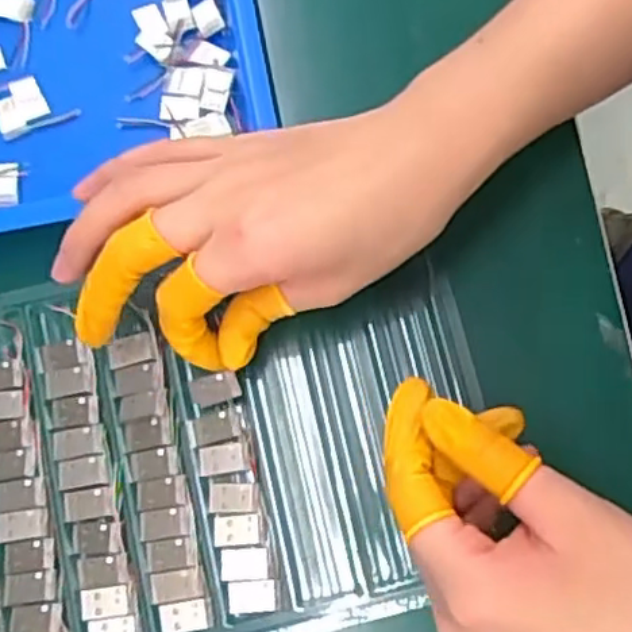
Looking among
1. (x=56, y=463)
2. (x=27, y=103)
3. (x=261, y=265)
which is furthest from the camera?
(x=27, y=103)

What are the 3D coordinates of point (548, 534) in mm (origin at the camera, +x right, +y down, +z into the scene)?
(73, 68, 244)

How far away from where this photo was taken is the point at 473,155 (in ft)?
0.979

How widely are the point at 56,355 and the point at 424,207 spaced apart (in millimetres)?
167

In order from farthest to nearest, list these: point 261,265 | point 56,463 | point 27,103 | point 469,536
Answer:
point 27,103 → point 56,463 → point 261,265 → point 469,536

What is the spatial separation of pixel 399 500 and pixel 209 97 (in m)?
0.204

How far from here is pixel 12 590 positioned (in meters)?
0.321

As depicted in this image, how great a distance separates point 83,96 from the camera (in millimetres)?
378

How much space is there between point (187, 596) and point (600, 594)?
160 millimetres

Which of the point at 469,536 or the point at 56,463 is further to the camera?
the point at 56,463

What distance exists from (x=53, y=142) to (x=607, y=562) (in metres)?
0.289

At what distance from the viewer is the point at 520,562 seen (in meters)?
0.240

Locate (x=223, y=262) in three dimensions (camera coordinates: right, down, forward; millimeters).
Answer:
(-31, -18, 283)

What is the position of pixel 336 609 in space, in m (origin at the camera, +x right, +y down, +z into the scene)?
(0.009, 0.117, 0.313)

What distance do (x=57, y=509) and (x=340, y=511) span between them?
11.4 centimetres

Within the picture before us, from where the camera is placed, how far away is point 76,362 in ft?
1.126

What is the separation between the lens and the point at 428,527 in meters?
0.251

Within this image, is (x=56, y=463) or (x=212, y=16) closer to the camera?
(x=56, y=463)

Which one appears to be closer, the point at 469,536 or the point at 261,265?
the point at 469,536

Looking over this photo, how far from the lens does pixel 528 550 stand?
0.243m

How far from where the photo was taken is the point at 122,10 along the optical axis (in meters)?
0.387

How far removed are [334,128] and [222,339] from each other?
91mm

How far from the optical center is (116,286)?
0.303 metres
